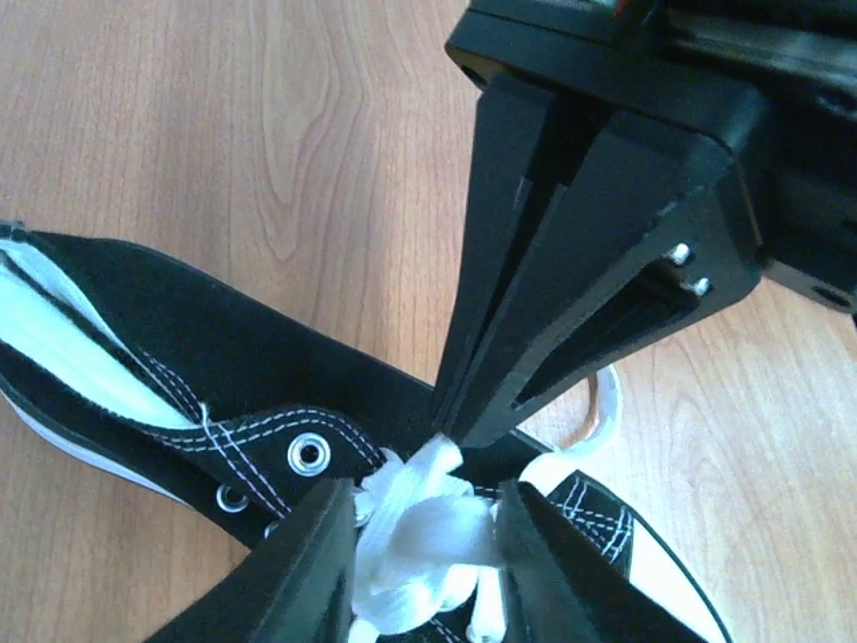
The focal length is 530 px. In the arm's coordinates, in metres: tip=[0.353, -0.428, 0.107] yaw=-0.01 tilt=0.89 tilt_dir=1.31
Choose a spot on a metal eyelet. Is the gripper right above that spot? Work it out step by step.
Metal eyelet: pixel (308, 449)
Spot straight below the gripper: (416, 515)
Offset right in the image ≈ -0.019 m
Offset up in the image ≈ 0.017 m
Image right, in the arm's axes = (cos(yaw), sin(yaw)) = (cos(-0.01), sin(-0.01)) = (1.000, -0.010)
Image up, in the arm's axes = (-sin(yaw), cos(yaw)) = (0.010, 1.000)
Move = offset right · image right + offset up · image up = -0.019 · (1.000, -0.010) + 0.017 · (0.010, 1.000) = (-0.019, 0.017) m
Goal = tip + move = (0.353, -0.428) + (-0.019, 0.017) = (0.334, -0.411) m
Distance to move = √((-0.019)² + 0.017²) = 0.025 m
Lined up (within 0.02 m)? 0.025 ≥ 0.02, so no
